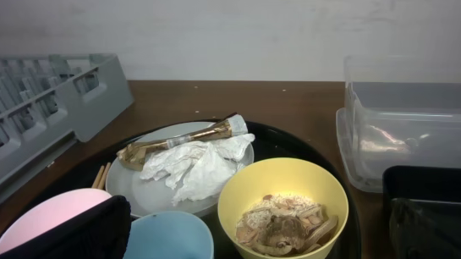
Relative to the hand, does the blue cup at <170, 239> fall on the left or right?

Left.

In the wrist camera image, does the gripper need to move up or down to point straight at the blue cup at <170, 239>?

Down.

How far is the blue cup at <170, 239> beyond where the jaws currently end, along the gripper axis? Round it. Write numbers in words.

Eight centimetres.

